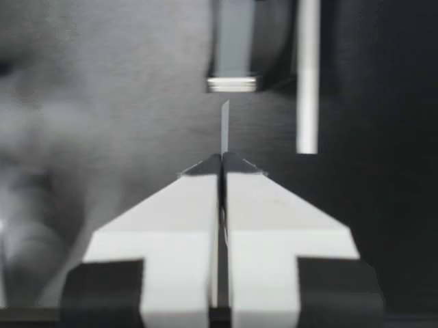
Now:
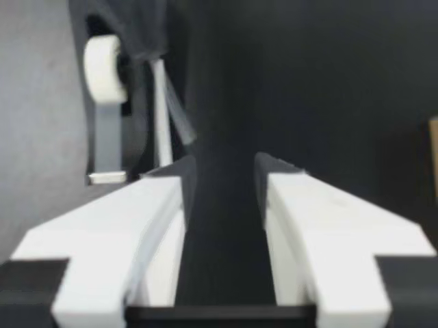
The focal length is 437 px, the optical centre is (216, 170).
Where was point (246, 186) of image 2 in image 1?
[414, 107]
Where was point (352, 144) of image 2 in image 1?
out of view
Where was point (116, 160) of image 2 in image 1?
[243, 62]
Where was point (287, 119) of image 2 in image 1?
out of view
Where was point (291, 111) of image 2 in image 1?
out of view
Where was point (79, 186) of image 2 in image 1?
[198, 88]
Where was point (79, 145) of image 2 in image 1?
[201, 38]
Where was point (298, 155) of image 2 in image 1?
out of view
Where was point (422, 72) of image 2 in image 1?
out of view
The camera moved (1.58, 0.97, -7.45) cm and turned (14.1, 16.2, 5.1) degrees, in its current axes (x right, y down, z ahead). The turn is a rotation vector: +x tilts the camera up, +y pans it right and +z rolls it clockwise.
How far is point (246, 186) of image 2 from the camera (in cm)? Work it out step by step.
Match in image 1: (414, 107)
Lens distortion: small
Without the rotation = (414, 107) rotated by (-14.1, -16.2, -5.1) degrees = (276, 206)
Shift in x = 276 - 246 = 30 px
Pixels from centre = 276 - 216 = 60 px
Depth = (focal length · move right - pixels from centre · move ahead) / shift = (437 · 1.58 - 60 · (-7.45)) / 30 = (690.46 - (-447)) / 30 = 1137.46 / 30 = 37.9 cm
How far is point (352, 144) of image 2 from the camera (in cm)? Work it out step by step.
Match in image 1: out of view, so can't triangulate
Depth by eye ≈ 36.2 cm
